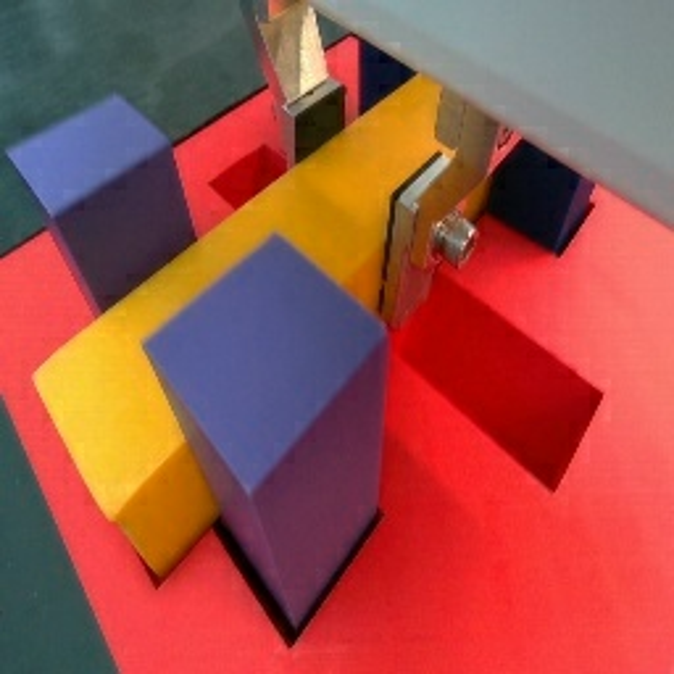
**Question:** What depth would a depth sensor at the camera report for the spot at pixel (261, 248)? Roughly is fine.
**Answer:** 0.08 m.

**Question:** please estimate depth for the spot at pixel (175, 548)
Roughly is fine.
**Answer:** 0.10 m.

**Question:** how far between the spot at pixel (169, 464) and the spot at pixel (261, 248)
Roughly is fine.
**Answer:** 0.04 m.

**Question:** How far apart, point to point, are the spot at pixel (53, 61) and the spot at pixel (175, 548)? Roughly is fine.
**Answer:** 0.28 m.

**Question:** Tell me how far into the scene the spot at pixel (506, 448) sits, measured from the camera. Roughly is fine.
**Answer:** 0.17 m.

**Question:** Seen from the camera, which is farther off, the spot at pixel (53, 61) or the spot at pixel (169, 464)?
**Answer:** The spot at pixel (53, 61).

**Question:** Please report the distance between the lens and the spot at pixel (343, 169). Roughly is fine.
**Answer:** 0.13 m.

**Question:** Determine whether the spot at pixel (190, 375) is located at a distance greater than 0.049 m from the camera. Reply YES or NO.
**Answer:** YES.

